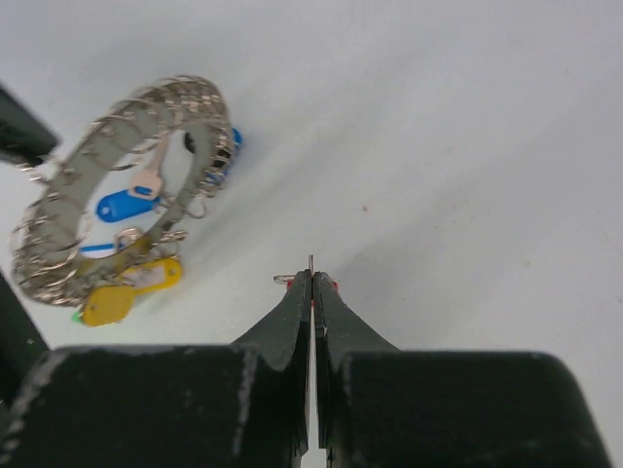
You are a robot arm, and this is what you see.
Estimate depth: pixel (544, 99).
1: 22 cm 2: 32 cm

2

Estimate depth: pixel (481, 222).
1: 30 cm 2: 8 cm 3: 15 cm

1

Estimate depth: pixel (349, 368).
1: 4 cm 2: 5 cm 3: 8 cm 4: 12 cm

1

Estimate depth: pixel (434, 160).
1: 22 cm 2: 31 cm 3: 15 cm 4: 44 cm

2

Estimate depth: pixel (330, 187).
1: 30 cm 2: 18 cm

1

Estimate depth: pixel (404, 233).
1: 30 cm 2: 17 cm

1

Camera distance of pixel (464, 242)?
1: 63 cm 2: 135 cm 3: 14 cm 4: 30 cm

4

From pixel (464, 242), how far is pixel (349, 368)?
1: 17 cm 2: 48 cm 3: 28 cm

3

